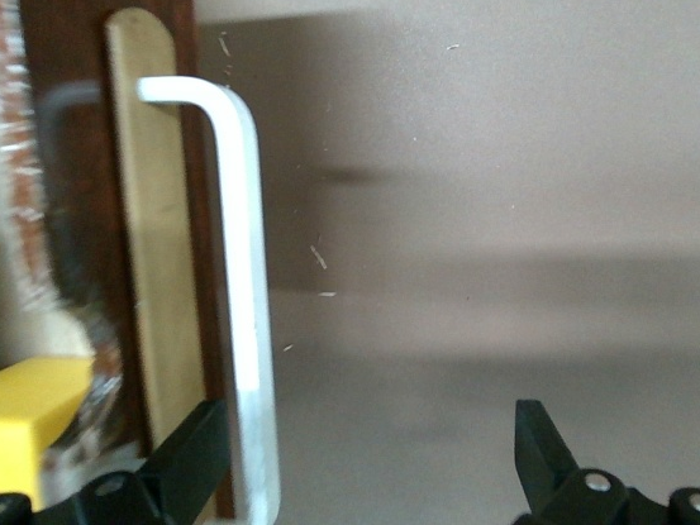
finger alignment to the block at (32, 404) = left by 108 millimeters, up by 6 millimeters
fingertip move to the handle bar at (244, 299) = left by 39 millimeters, up by 40 millimeters, back by 7 millimeters
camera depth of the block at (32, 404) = 155 millimeters
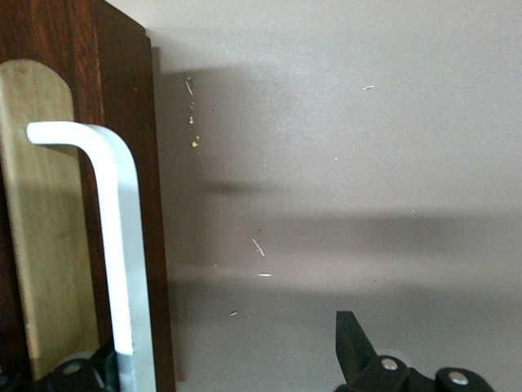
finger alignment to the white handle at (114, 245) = left by 44 millimeters, up by 50 millimeters
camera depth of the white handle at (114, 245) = 114 millimeters
